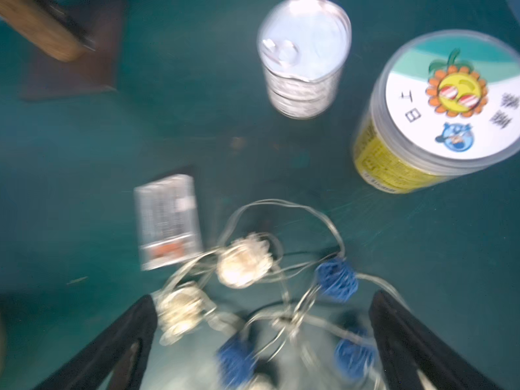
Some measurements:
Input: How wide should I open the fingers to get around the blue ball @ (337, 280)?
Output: 31mm
